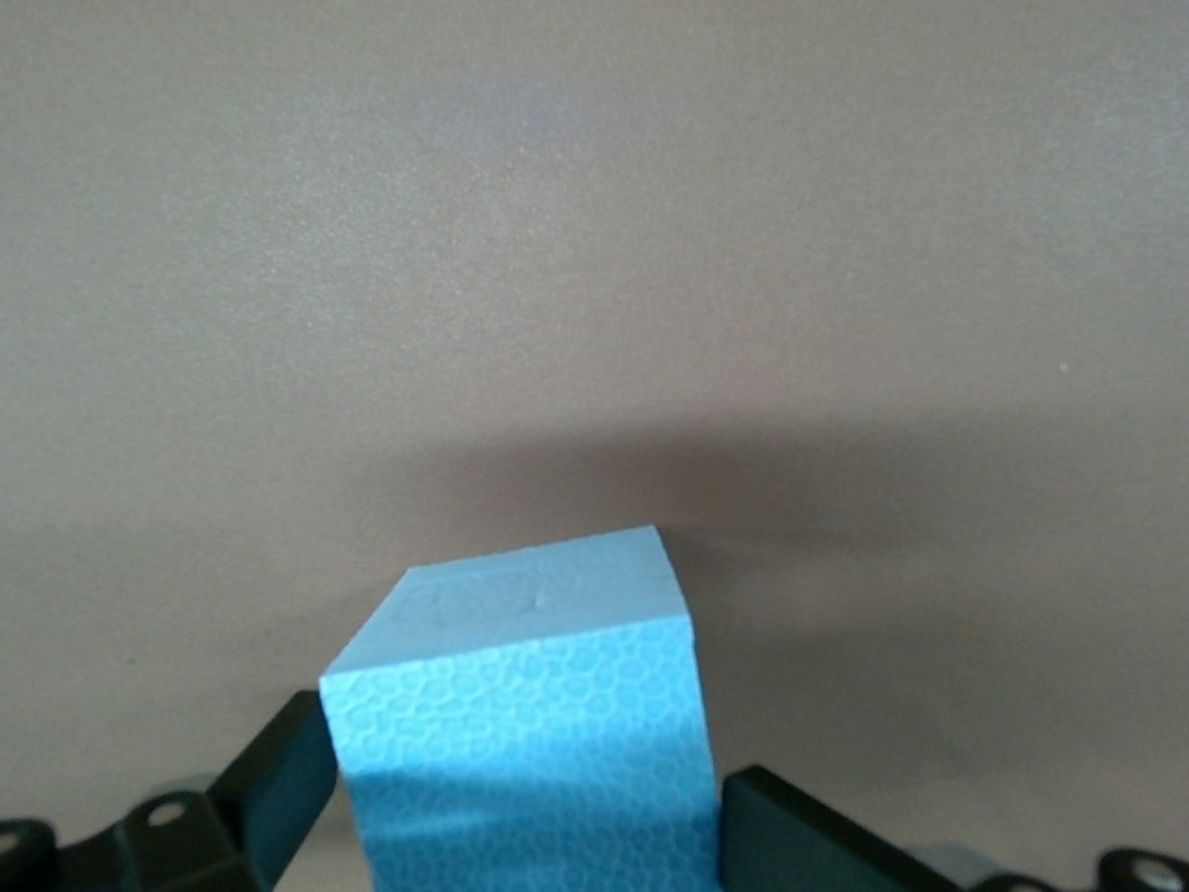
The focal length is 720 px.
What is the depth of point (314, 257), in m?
0.164
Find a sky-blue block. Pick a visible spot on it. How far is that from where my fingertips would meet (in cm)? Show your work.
Where the fingertips would meet: at (551, 710), depth ~ 16.4 cm
Sky-blue block: at (513, 705), depth ~ 11.7 cm
Forward = object depth - fingertip depth = 11.7 - 16.4 = -4.7 cm
Right of the fingertips ~ -0.3 cm
Down from the fingertips ~ -1.8 cm
Distance = sqrt(forward**2 + right**2 + down**2) = sqrt((-4.7)**2 + (-0.3)**2 + (-1.8)**2) = 5.0 cm
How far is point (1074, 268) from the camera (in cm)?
16.6
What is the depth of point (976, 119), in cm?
16.2
